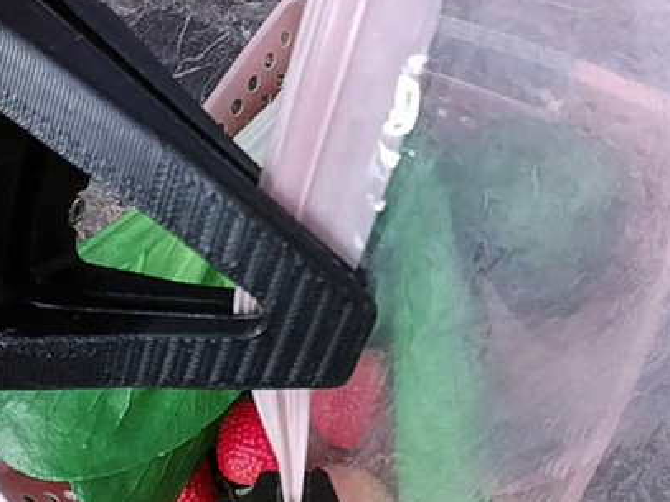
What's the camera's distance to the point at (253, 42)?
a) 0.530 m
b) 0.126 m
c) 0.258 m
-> c
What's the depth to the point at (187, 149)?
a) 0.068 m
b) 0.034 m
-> a
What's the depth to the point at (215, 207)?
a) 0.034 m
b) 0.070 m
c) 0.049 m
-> b
